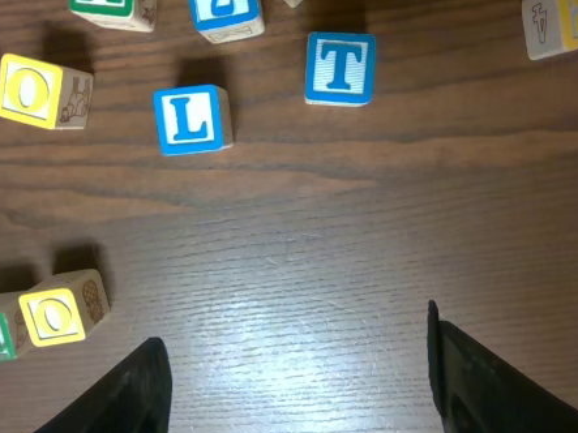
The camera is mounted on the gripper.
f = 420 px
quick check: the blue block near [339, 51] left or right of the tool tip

Right.

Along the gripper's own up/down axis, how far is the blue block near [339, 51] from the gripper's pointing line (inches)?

Up 2.3 in.

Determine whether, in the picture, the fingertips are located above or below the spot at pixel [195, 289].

Below.

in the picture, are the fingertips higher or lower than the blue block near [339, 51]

Lower.

